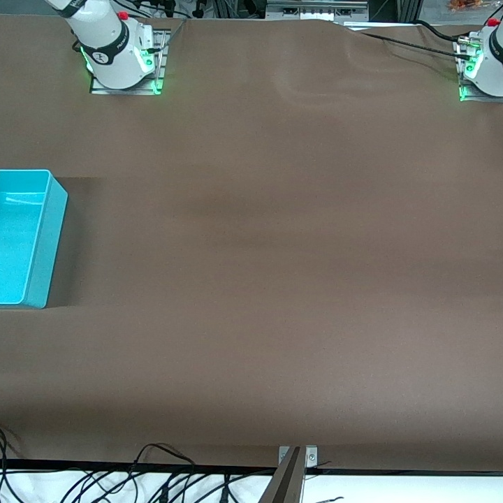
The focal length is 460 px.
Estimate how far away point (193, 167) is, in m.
1.179
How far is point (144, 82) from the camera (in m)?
1.267
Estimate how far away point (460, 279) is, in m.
1.085
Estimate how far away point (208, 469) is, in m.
0.966
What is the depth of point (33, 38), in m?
1.310
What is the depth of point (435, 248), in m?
1.109
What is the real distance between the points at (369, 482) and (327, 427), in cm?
13.6
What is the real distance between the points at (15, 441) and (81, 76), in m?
0.935
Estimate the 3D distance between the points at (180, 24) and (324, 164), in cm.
61.2
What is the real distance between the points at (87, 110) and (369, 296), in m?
0.902
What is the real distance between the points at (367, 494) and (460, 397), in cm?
28.6
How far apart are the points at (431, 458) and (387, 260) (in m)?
0.441
